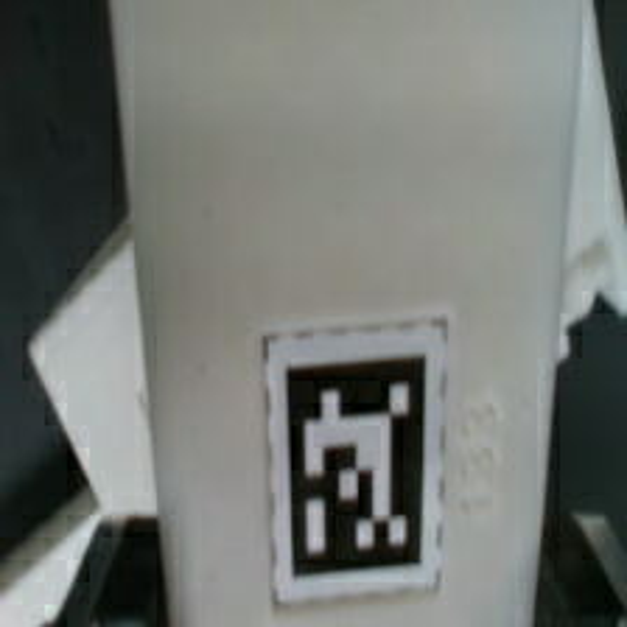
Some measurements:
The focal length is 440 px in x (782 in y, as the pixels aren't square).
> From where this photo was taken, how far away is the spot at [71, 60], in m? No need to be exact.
0.21
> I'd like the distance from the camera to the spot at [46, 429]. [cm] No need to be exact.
25
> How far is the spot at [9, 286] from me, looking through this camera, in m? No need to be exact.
0.23
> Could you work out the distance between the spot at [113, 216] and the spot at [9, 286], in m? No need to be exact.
0.06
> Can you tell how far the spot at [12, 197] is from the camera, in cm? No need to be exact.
22
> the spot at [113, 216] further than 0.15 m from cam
Yes
